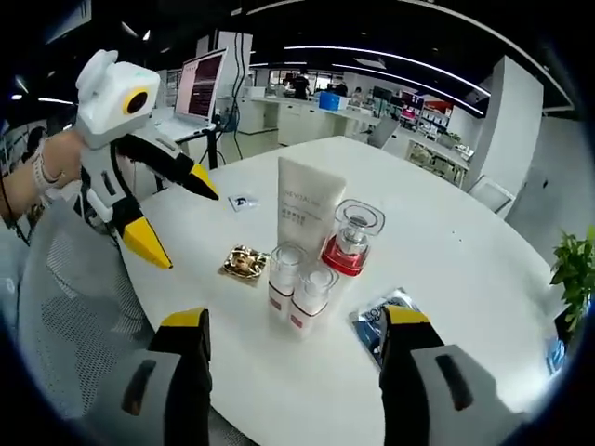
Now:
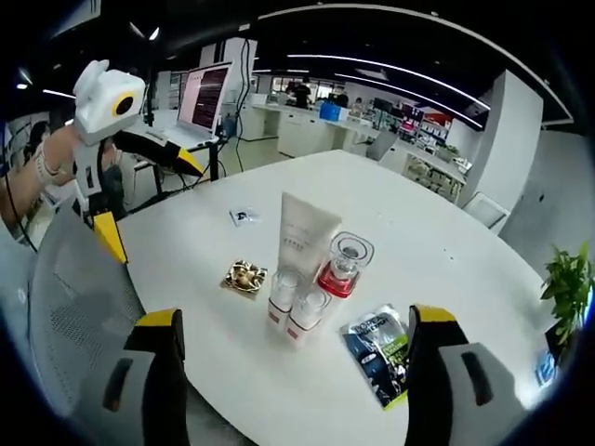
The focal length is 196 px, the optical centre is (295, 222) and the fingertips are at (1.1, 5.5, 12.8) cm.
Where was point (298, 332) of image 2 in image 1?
[303, 318]
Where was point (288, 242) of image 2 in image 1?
[287, 213]
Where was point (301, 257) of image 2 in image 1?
[303, 230]
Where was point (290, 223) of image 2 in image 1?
[289, 191]
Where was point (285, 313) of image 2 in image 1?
[287, 297]
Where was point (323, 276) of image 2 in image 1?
[328, 251]
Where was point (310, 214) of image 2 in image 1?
[311, 178]
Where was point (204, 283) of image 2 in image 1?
[202, 272]
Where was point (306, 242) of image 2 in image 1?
[307, 211]
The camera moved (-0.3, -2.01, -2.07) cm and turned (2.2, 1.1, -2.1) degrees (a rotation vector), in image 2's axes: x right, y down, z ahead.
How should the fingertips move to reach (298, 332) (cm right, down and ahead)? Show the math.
Same point in image 1: (303, 318)
Lens distortion: too large to triangulate
Depth ~ 18.7 cm
Right of the camera ~ 0.3 cm
Down from the camera ~ 11.7 cm
From the fingertips = (right, down, depth) - fingertips = (0.3, 11.7, 18.7) - (1.1, 5.5, 12.8) = (-0.8, 6.2, 5.9) cm
Between the fingers? no
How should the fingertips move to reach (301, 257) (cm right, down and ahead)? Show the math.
Same point in image 1: (303, 230)
Lens distortion: small
Corrected for the turn = (303, 230) rotated by (-2.2, -1.1, 2.1) degrees = (299, 238)
Shift in y = 238 - 257 = -19 px
Pixels from centre = 238 - 222 = 16 px
Depth = (focal length * move down - pixels from centre * move ahead) / shift = (196 * (-2.01) - 16 * (-2.07)) / (-19) = (-393.96 - (-33.12)) / (-19) = -360.84 / (-19) = 19.0 cm
Right of the camera = (x - centre x) * depth / focal length = (301 - 295) * 19.0 / 196 = 0.6 cm
Down from the camera = (y - centre y) * depth / focal length = (257 - 222) * 19.0 / 196 = 3.4 cm
From the fingertips = (right, down, depth) - fingertips = (0.6, 3.4, 19.0) - (1.1, 5.5, 12.8) = (-0.5, -2.1, 6.2) cm
Between the fingers? no
